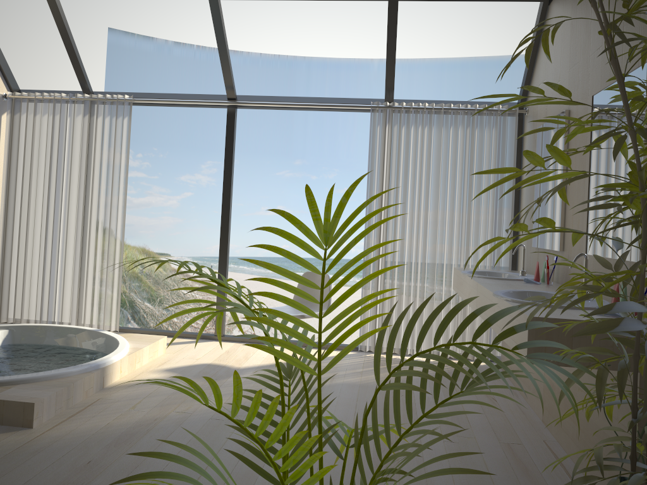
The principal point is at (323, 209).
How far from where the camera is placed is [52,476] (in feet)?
7.42

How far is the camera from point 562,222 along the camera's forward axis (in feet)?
11.2

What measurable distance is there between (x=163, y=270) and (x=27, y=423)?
11977 mm

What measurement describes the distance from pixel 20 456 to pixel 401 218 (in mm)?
3121

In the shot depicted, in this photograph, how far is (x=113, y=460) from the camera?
7.98ft

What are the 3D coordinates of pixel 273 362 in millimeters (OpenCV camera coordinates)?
(-379, 1161, 4218)

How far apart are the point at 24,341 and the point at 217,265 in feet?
34.6

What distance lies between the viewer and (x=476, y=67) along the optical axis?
14.5 m

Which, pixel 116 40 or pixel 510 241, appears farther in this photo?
pixel 116 40

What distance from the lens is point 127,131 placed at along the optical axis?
494 centimetres

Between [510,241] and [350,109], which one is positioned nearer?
[510,241]

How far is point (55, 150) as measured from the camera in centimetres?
500

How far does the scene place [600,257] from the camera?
131cm

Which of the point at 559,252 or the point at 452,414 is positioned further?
the point at 559,252

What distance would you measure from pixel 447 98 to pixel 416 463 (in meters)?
13.1

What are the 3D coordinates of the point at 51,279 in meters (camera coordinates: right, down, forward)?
(-2.40, 0.62, 4.94)

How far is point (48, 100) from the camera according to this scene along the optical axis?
4985 millimetres

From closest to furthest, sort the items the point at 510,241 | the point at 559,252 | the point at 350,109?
the point at 559,252, the point at 510,241, the point at 350,109

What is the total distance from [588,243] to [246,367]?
2439mm

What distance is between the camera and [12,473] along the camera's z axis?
2.27m

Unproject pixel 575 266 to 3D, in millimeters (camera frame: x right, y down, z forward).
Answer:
(548, 125, 1218)

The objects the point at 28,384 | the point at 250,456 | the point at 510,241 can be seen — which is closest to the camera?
the point at 250,456

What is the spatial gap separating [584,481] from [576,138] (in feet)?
8.77
